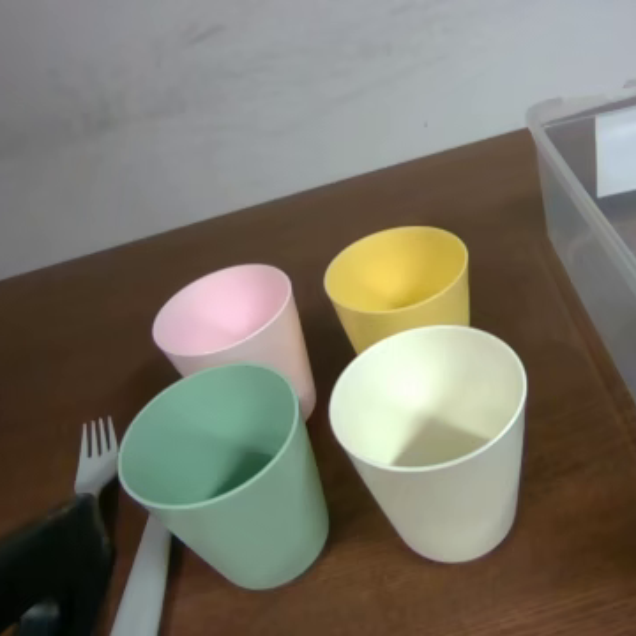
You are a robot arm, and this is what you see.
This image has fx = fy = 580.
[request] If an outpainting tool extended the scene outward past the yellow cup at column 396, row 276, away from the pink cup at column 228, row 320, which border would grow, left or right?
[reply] right
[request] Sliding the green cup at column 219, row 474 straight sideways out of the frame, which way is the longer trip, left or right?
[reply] right
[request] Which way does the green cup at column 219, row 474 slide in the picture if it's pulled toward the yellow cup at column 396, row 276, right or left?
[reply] right
